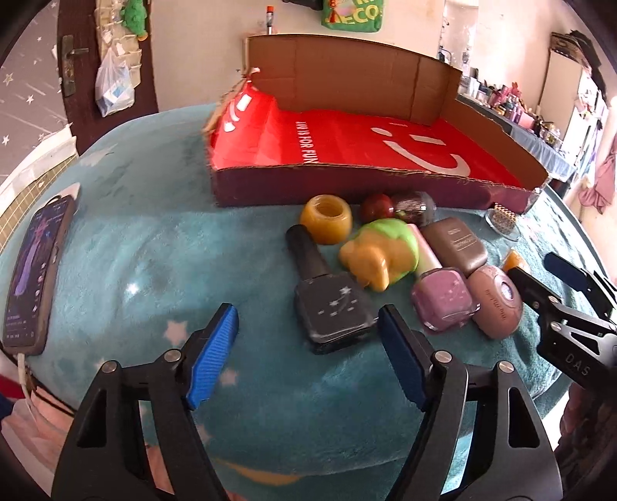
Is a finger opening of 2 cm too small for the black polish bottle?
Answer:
Yep.
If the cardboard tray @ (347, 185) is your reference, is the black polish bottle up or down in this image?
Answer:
down
